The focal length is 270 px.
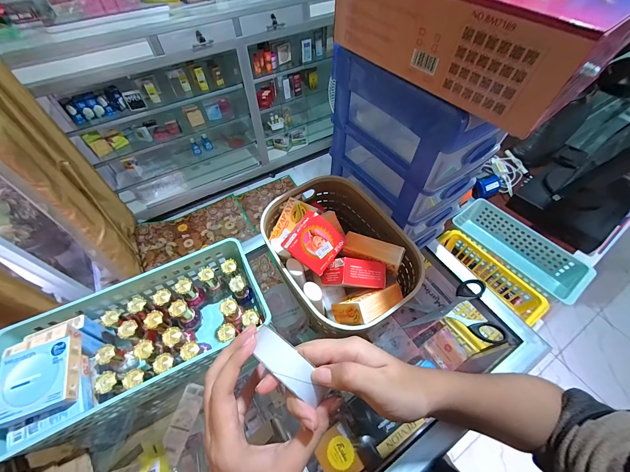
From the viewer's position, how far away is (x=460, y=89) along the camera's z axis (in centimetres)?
21.4

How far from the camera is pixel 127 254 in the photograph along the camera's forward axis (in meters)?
1.365

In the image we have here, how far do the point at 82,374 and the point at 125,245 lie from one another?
130.6cm

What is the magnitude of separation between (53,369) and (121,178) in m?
1.830

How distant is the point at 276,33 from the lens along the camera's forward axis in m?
1.347

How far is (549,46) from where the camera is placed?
0.533ft

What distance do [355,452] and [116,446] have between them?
42.0 centimetres

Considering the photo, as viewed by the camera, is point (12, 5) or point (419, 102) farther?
point (12, 5)

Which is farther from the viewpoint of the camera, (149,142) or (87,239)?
(149,142)

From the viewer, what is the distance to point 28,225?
135.2 cm

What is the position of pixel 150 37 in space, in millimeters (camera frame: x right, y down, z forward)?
(-673, -815, 1106)

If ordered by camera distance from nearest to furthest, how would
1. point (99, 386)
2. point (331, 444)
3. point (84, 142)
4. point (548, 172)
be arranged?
1. point (99, 386)
2. point (331, 444)
3. point (548, 172)
4. point (84, 142)

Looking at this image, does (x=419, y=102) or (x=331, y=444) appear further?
(x=331, y=444)

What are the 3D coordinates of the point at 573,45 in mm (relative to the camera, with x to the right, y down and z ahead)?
(149, -110, 155)

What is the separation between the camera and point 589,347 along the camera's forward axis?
1304mm

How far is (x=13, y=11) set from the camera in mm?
1060

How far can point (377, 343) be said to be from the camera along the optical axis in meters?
0.559

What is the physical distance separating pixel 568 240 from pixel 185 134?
5.530ft

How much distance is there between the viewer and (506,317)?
402 mm

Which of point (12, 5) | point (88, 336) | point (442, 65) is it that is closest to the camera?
point (442, 65)

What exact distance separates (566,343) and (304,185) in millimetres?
1660

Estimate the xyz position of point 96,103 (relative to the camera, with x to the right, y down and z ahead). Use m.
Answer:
(-0.971, -0.591, 1.202)

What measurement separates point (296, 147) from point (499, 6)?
1.820 metres
